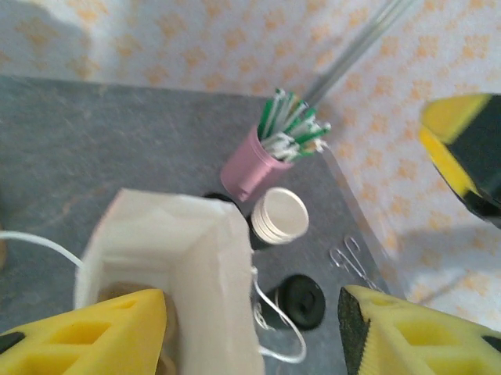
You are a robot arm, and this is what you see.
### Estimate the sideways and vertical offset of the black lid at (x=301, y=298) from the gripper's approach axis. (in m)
Move the gripper 0.080 metres right and 0.290 metres down.

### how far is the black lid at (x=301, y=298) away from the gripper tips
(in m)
It's 0.415 metres.

